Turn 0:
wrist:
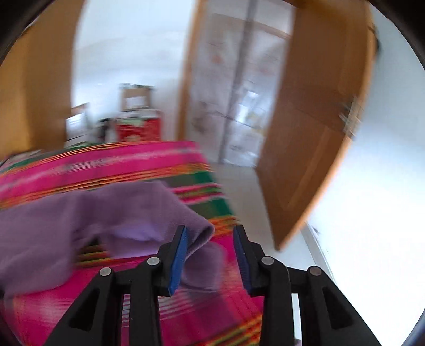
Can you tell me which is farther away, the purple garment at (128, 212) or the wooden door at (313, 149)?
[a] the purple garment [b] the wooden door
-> b
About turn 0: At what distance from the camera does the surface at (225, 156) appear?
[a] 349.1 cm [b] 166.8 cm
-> b
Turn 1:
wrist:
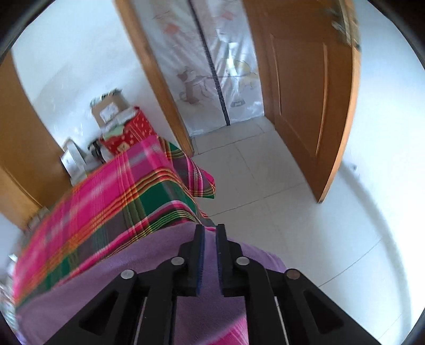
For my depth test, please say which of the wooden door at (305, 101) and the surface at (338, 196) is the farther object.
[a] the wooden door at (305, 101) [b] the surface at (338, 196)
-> b
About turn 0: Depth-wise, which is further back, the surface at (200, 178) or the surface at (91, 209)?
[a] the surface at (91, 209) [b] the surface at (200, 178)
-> b
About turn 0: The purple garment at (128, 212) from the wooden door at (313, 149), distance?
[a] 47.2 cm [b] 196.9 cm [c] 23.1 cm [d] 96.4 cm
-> d
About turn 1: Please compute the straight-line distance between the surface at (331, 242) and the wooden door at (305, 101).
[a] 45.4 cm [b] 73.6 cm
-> b
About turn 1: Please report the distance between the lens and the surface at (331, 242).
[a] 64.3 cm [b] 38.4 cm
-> a
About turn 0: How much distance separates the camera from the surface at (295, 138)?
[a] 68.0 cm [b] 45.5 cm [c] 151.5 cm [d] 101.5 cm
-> d
